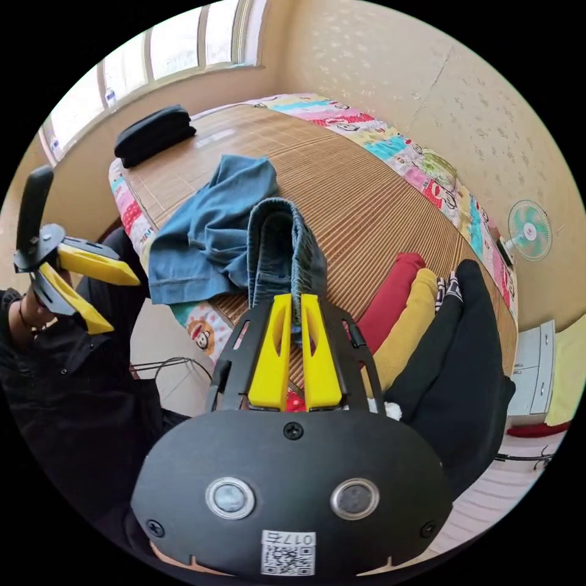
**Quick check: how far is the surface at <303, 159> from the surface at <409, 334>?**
about 60.4 centimeters

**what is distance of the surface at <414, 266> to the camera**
about 31.4 centimeters

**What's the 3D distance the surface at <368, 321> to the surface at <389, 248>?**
about 24.3 centimeters

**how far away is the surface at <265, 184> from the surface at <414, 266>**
about 38.7 centimeters

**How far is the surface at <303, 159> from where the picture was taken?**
about 47.2 centimeters

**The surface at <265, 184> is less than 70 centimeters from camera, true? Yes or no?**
yes

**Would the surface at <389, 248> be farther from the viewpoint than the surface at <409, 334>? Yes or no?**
yes

